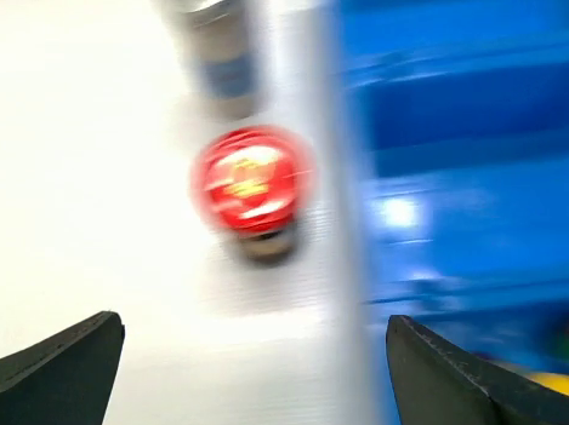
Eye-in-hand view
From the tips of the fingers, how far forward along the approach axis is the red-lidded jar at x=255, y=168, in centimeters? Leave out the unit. 14.1
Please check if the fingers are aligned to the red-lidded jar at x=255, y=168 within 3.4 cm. No.
